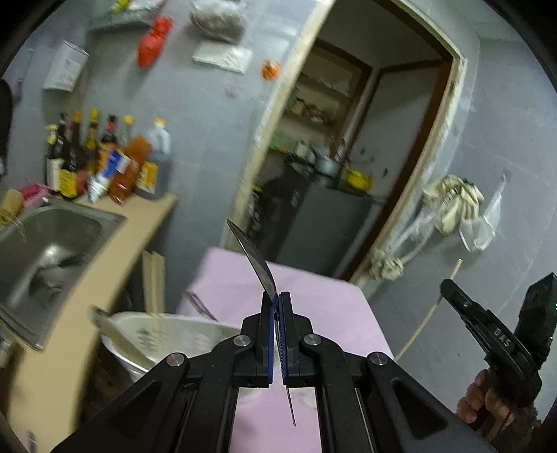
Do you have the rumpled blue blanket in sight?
No
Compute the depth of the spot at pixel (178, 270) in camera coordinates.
0.846 meters
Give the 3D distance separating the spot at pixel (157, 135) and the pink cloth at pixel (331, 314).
0.675 meters
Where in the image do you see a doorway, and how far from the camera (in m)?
(348, 157), 1.693 meters
